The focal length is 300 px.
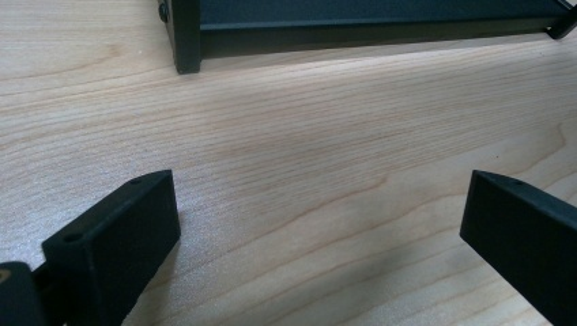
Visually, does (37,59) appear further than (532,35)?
No

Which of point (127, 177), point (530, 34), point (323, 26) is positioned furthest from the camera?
point (530, 34)

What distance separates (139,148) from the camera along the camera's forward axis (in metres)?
0.12

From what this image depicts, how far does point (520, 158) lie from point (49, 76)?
0.826 feet

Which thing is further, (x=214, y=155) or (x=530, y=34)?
(x=530, y=34)

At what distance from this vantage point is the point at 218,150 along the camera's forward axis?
5.20 inches

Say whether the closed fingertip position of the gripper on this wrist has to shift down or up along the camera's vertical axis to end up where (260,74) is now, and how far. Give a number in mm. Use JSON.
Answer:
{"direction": "up", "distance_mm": 55}

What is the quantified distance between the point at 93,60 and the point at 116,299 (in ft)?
0.40

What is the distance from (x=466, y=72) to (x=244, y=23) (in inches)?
6.22

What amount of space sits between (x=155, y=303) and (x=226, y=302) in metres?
0.02

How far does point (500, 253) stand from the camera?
0.08 m

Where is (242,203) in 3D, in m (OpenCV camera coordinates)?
(-0.019, 0.017, 0.123)

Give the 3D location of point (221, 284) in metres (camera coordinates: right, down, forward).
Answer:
(-0.025, 0.044, 0.107)

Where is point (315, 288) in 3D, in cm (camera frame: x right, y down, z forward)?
(1.0, 4.9, 11.4)

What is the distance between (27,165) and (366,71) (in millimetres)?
171

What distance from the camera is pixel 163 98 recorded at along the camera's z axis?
0.452ft

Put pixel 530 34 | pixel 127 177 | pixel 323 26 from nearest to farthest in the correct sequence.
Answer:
pixel 127 177
pixel 323 26
pixel 530 34

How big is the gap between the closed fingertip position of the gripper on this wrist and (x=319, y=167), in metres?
0.03

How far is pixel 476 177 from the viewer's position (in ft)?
0.30

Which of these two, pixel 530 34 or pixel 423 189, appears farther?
pixel 530 34

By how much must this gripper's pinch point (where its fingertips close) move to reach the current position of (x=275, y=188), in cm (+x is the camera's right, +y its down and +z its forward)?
(-1.5, 0.4, 1.6)

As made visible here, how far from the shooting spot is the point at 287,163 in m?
0.14

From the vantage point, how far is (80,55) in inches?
5.44

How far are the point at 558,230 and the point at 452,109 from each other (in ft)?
0.44

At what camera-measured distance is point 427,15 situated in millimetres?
191

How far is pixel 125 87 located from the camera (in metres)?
0.14

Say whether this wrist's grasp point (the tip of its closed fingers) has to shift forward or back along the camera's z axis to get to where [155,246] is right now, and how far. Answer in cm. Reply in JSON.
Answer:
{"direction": "back", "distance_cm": 3.5}
